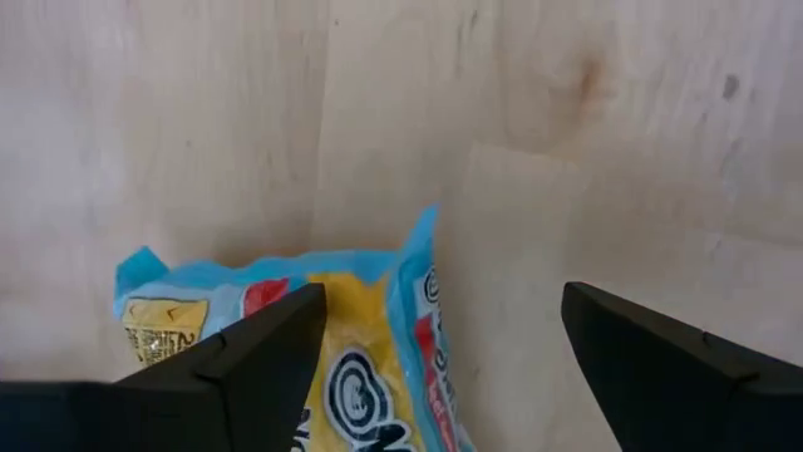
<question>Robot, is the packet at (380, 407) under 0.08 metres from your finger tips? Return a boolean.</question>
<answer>true</answer>
